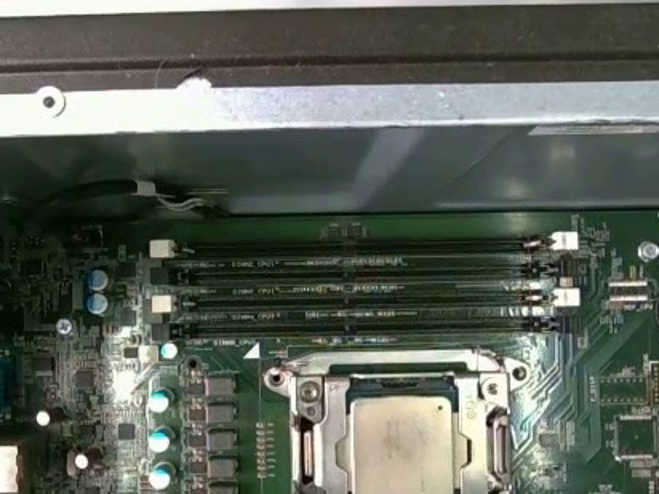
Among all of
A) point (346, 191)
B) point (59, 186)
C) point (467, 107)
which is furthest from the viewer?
point (346, 191)

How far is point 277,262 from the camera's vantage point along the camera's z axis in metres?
0.245

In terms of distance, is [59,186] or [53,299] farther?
[53,299]

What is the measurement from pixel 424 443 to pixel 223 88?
17.5cm

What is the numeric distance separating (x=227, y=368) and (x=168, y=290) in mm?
38

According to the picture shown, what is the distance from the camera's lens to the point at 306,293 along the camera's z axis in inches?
9.62

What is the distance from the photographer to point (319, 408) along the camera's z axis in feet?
0.781

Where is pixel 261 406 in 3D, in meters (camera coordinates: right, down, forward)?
(-0.026, 0.062, 0.240)

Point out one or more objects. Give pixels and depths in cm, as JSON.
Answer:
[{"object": "cpu cover", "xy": [312, 454], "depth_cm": 23.5}]

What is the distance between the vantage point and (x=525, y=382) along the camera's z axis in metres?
0.248

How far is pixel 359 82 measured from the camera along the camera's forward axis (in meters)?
0.101

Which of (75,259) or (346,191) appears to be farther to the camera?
(75,259)

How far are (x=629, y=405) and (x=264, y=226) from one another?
0.158m

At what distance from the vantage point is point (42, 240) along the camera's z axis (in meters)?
0.241

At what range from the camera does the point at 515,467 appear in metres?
0.245

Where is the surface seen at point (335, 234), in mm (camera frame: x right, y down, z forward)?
(2, -5, 248)

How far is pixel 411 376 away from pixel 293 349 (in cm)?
4.6

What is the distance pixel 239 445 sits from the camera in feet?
0.781
